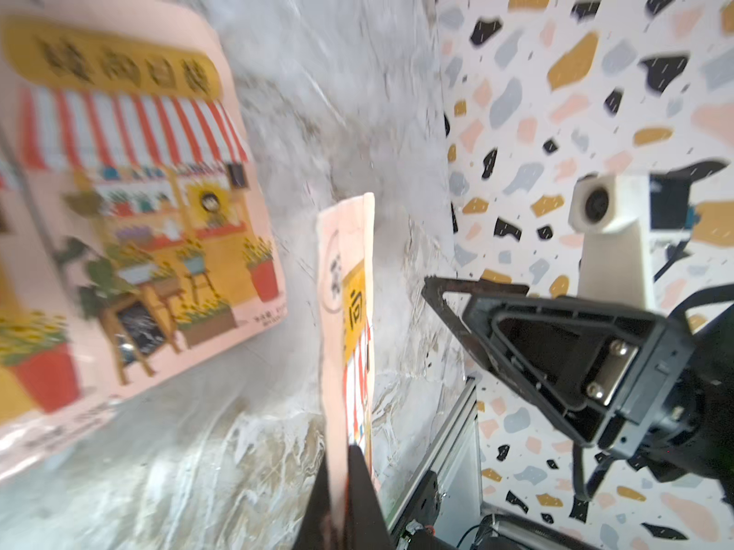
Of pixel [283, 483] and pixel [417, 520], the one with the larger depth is pixel [417, 520].
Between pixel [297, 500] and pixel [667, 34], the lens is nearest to pixel [297, 500].
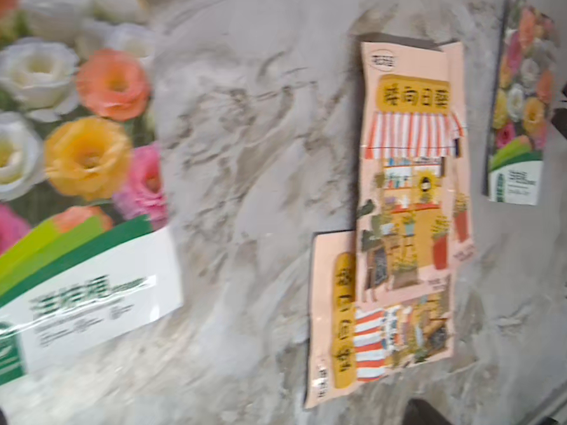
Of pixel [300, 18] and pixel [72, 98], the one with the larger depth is pixel [300, 18].
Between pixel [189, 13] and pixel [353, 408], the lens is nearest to pixel [189, 13].
